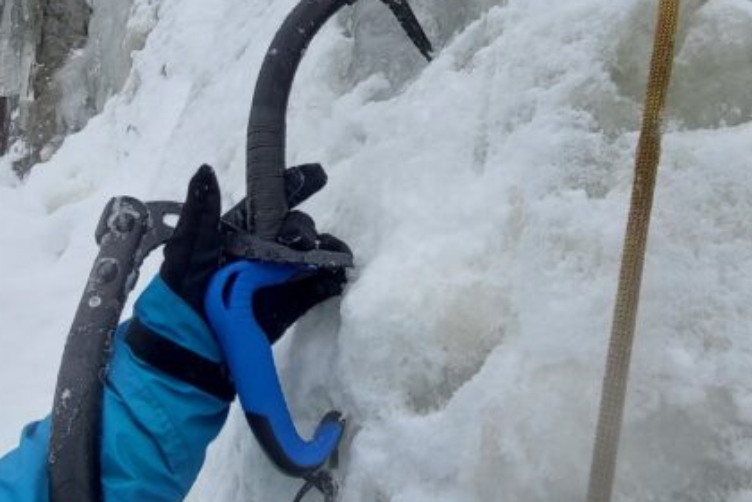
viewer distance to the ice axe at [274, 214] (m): 0.81
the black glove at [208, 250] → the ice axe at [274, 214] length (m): 0.07
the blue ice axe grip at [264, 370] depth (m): 0.74
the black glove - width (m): 0.13
